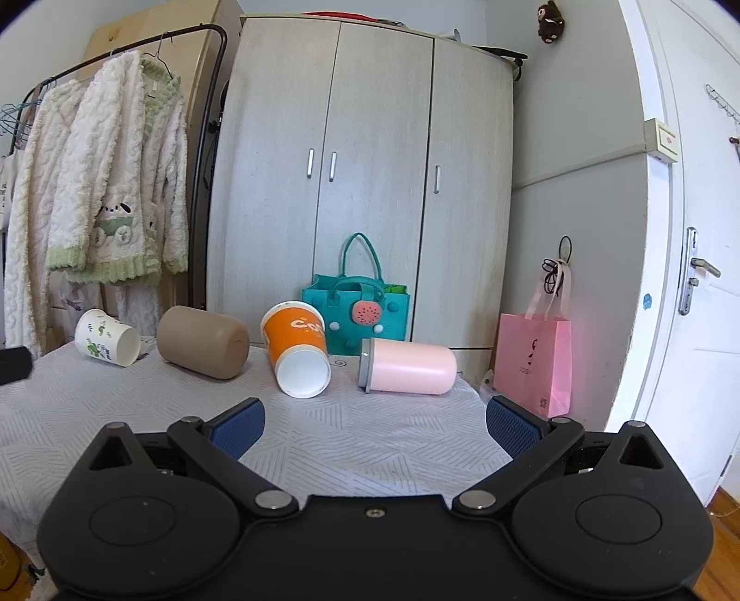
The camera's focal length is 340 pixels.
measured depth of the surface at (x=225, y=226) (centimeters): 99
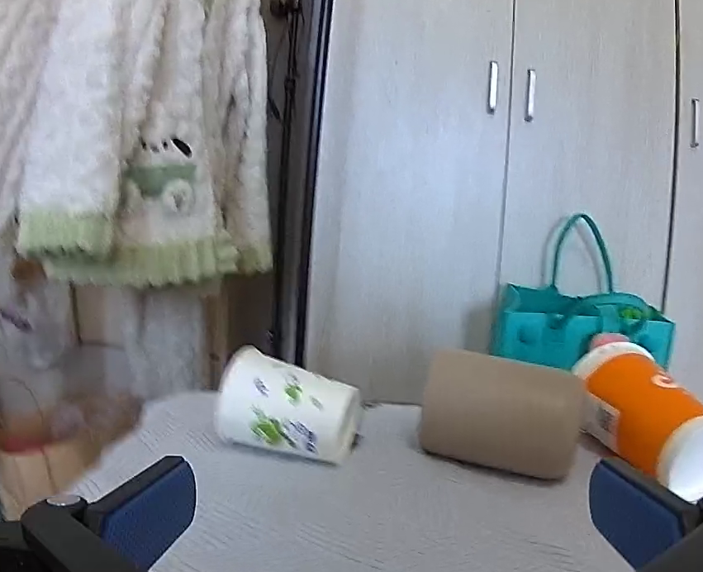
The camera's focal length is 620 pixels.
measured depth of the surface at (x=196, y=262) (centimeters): 80
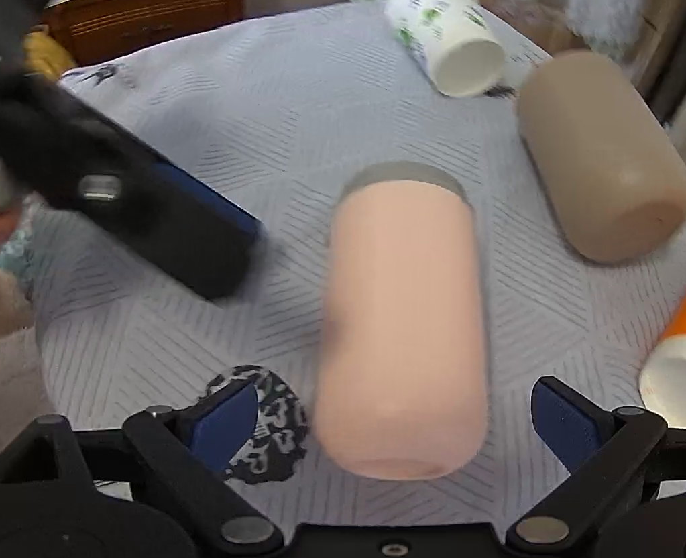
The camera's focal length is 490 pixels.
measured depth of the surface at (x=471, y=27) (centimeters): 28
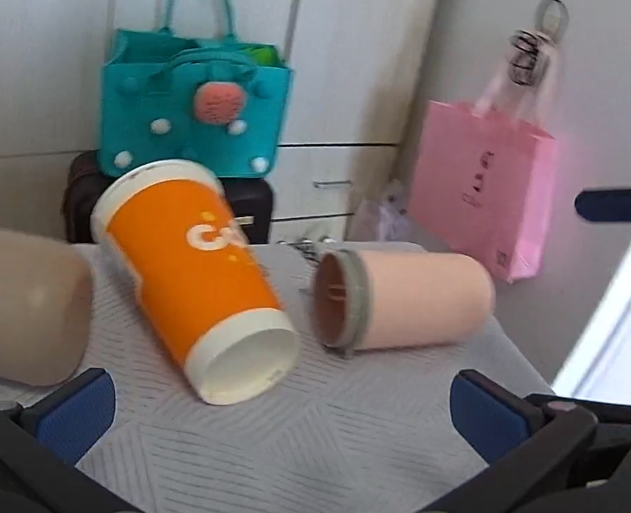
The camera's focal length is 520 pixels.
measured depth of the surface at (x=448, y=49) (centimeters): 109
